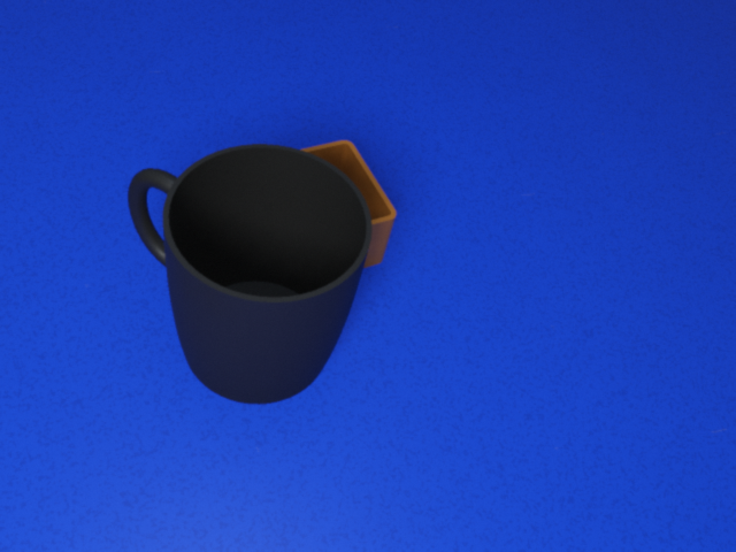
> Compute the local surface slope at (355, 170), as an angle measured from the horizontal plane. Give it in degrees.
90 degrees
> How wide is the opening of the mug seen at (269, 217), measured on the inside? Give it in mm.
91 mm
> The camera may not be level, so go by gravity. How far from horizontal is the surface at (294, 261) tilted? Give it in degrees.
84 degrees
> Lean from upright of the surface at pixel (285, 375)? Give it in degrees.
5 degrees
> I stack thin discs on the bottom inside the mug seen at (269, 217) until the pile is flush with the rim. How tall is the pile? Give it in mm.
104 mm
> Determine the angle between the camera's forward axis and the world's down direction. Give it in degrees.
38 degrees
